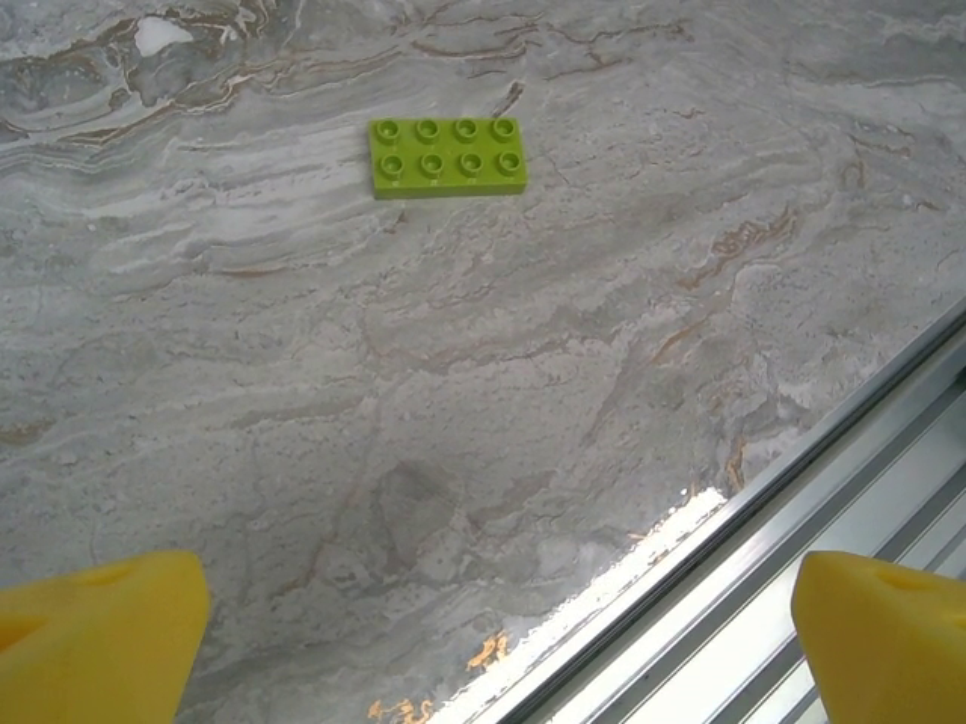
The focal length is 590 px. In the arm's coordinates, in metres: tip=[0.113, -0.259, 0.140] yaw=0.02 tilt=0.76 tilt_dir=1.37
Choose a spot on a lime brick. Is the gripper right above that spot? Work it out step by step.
Lime brick: at (424, 157)
Where the gripper would land: (427, 560)
Gap right in the picture ≈ -0.008 m
Gap up in the picture ≈ 0.154 m
Picture right, in the arm's axes = (cos(yaw), sin(yaw)) = (cos(0.02), sin(0.02)) = (1.000, 0.020)
Picture up, in the arm's axes = (-sin(yaw), cos(yaw)) = (-0.020, 1.000)
Move = gap right × picture right + gap up × picture up = -0.008 × (1.000, 0.020) + 0.154 × (-0.020, 1.000) = (-0.011, 0.154) m
New position = tip + move = (0.113, -0.259) + (-0.011, 0.154) = (0.102, -0.105) m
Length of the move = √((-0.011)² + 0.154²) = 0.154 m
Lined up (within 0.02 m)? 0.154 ≥ 0.02, so no
